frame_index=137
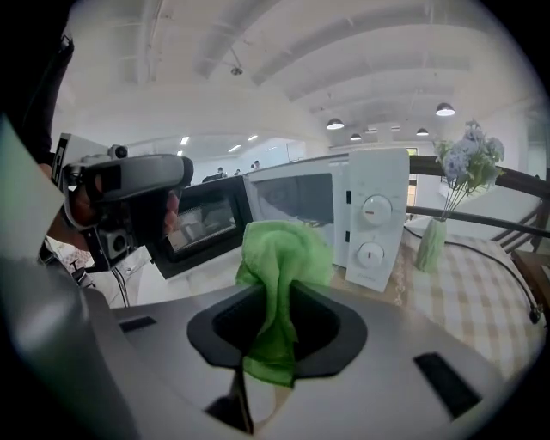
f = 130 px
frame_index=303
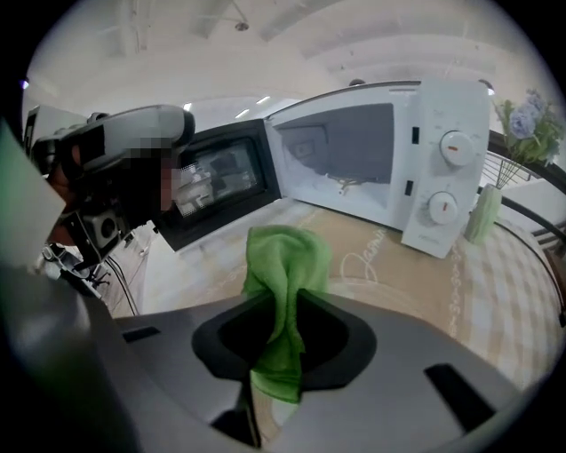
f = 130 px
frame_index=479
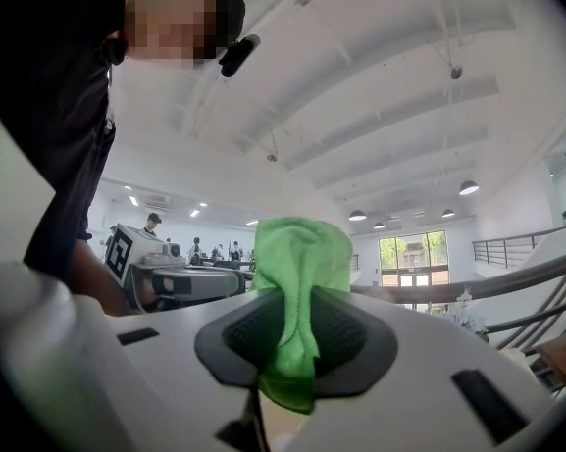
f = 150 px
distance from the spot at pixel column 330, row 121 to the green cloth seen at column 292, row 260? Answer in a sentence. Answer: The green cloth seen at column 292, row 260 lies at a distance from the spot at pixel column 330, row 121 of about 3197 mm.
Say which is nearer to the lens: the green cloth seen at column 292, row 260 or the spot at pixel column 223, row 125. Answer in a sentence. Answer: Weighing the green cloth seen at column 292, row 260 against the spot at pixel column 223, row 125 for camera distance, the nearer is the green cloth seen at column 292, row 260.
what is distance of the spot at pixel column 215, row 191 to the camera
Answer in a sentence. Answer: The spot at pixel column 215, row 191 lies at roughly 2802 mm from the camera.
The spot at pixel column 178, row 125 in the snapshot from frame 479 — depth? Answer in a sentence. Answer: The depth of the spot at pixel column 178, row 125 in the snapshot from frame 479 is 2062 mm.
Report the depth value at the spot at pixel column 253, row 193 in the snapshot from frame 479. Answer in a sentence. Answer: The camera depth at the spot at pixel column 253, row 193 in the snapshot from frame 479 is 3366 mm.
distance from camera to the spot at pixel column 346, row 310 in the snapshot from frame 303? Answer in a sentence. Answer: The depth of the spot at pixel column 346, row 310 in the snapshot from frame 303 is 66 mm.
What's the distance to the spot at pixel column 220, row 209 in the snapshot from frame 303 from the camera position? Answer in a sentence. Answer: Along the camera's viewing axis, the spot at pixel column 220, row 209 in the snapshot from frame 303 is 340 mm out.
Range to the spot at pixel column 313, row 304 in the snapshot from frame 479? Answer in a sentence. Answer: From where the picture was taken, the spot at pixel column 313, row 304 in the snapshot from frame 479 is about 97 mm away.
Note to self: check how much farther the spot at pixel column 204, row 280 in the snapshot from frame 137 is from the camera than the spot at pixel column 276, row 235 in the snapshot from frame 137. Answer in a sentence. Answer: Measured from the camera, the spot at pixel column 204, row 280 in the snapshot from frame 137 sits behind the spot at pixel column 276, row 235 in the snapshot from frame 137 by 208 mm.
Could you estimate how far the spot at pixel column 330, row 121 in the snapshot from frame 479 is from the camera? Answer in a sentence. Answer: The distance between the lens and the spot at pixel column 330, row 121 in the snapshot from frame 479 is 2387 mm.
